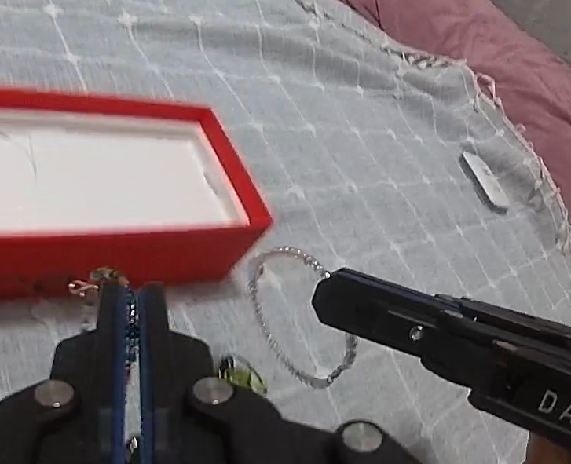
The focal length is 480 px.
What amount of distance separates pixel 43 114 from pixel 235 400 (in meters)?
0.20

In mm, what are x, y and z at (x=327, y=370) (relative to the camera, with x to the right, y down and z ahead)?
(29, 85, 293)

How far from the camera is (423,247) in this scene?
44.9 centimetres

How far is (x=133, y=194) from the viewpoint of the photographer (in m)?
0.24

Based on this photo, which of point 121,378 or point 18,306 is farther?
point 18,306

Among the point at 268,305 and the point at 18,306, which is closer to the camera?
the point at 18,306

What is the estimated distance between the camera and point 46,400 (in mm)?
75

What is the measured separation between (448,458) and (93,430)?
314mm

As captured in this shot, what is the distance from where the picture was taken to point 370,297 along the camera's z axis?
0.538ft

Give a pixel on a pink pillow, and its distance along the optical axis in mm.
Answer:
(463, 51), 785 mm

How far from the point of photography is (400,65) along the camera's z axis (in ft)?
2.26

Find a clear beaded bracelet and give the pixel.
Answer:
(271, 317)

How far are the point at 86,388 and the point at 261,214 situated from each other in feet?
0.60

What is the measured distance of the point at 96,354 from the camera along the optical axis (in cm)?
9.1

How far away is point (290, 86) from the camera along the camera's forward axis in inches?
19.36

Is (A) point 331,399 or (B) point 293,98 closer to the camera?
(A) point 331,399

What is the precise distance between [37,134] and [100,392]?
0.18 meters

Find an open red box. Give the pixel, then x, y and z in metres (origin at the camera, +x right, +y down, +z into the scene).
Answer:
(73,184), at (-0.104, -0.023, 0.221)

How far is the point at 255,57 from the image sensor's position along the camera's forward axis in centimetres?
48.3

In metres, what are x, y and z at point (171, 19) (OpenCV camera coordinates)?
(-0.101, -0.203, 0.422)
